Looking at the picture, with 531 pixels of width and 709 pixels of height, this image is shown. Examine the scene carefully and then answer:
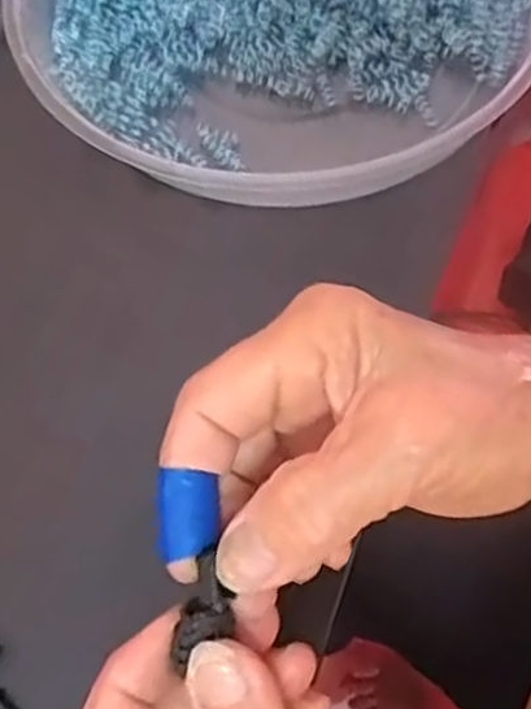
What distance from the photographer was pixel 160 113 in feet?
1.187

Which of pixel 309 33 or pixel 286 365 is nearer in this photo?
pixel 286 365

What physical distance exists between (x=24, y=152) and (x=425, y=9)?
19.6cm

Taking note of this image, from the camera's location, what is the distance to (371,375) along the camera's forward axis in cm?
21.4

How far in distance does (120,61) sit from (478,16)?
161mm

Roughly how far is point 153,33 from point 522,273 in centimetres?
31.4

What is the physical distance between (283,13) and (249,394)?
0.737 feet

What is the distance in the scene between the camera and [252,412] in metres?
0.220

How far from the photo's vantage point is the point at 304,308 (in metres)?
0.218

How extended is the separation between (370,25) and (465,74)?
4.8 cm

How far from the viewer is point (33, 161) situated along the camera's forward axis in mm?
396

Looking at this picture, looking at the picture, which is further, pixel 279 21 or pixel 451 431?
pixel 279 21

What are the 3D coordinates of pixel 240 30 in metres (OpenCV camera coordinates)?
(-0.011, -0.147, 0.373)

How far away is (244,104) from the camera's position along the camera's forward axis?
366 mm

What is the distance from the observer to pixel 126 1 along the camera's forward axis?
380mm

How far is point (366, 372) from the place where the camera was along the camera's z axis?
21.5 centimetres

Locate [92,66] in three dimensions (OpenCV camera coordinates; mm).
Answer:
(-75, -127, 368)

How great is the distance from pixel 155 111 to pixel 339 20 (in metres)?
0.092

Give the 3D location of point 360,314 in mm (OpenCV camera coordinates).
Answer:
(25, -11, 218)

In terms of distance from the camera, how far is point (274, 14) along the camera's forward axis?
372 millimetres
